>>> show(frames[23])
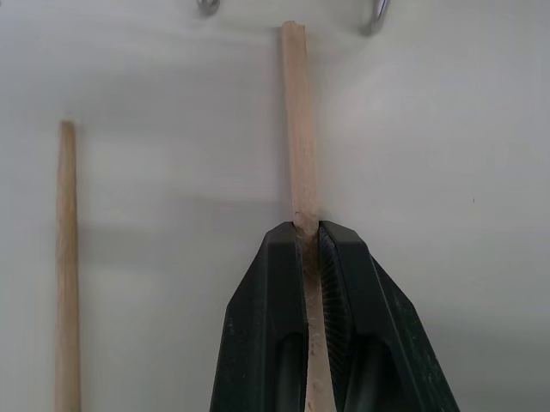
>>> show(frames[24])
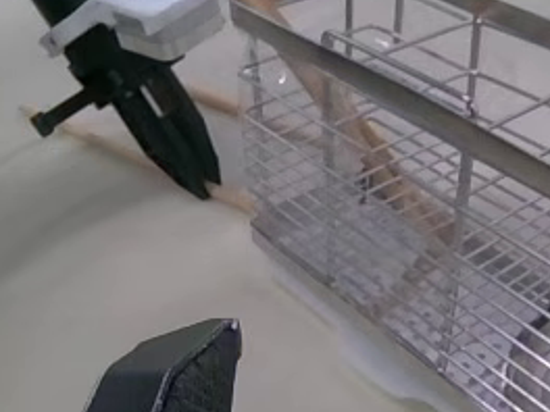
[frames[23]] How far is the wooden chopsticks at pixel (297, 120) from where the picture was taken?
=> 101 mm
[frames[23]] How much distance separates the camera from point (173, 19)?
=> 109 mm
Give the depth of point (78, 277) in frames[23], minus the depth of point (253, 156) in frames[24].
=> -279 mm
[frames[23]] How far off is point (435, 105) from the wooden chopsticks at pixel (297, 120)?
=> 43 mm
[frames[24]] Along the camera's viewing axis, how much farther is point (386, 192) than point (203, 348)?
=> 251 mm
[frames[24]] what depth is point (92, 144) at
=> 525 mm
